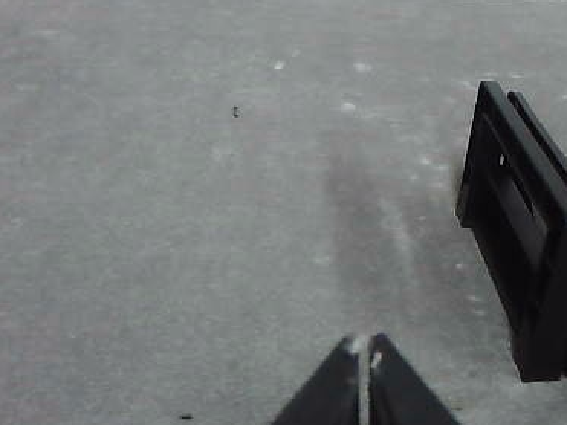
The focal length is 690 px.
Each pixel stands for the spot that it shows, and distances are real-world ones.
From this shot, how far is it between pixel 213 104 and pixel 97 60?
0.380ft

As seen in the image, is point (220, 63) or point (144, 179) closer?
point (144, 179)

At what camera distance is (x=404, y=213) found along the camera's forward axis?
368mm

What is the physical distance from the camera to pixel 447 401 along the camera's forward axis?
264 millimetres

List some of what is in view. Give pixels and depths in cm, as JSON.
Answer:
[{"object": "rack", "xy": [552, 245], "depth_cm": 24.1}]

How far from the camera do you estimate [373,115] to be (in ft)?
1.53

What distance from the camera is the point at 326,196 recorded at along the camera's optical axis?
15.05 inches

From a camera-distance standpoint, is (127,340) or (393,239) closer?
(127,340)

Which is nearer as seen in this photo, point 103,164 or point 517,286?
point 517,286

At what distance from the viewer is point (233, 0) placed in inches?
26.03

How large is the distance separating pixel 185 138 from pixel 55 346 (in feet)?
0.58

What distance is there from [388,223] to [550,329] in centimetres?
11.9

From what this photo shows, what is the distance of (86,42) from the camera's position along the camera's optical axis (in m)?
0.56

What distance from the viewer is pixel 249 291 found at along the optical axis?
0.32 meters

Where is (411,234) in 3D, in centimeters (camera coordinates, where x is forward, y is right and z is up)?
(35.2, 6.6, -1.2)

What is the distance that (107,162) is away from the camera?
411 mm

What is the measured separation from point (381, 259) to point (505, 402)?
0.317ft

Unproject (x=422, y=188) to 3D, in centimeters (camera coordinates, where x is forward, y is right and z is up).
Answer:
(38.8, 7.9, 1.3)
